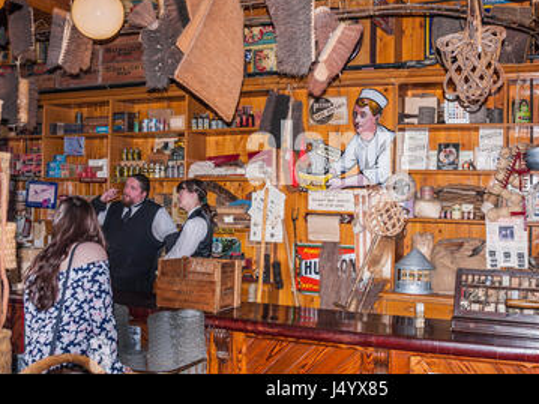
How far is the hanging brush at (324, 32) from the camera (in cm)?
275.5
